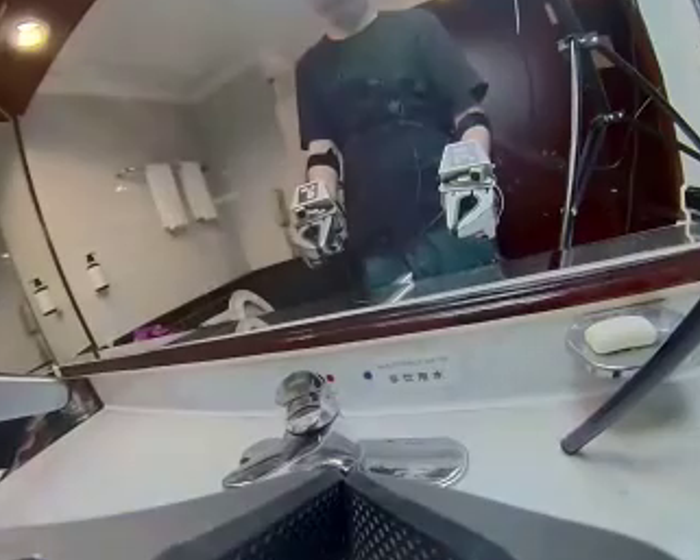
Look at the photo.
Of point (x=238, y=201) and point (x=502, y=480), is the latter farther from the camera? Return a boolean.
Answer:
False
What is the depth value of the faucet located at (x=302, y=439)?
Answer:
Around 10.9 inches
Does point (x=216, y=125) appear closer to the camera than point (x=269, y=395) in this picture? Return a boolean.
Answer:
False
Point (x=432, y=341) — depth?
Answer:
Around 13.3 inches
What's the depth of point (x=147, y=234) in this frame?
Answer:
Around 60.4 inches
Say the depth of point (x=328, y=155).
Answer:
Around 36.0 inches
